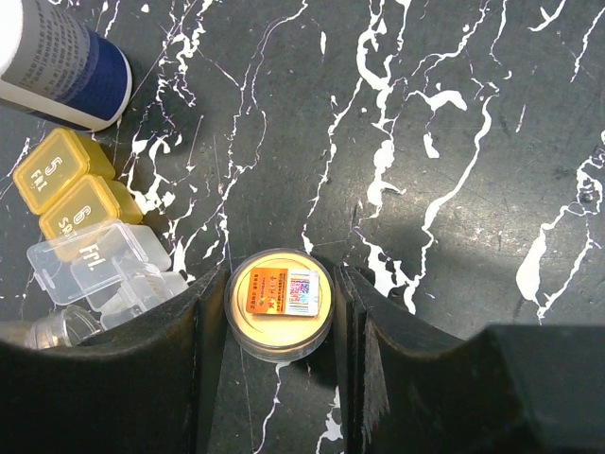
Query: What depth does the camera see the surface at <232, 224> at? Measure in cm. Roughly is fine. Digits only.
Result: 18
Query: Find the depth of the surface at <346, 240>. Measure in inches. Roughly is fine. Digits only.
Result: 7
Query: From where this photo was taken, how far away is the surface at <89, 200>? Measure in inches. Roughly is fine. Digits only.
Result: 7
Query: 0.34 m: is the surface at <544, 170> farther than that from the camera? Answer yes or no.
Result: no
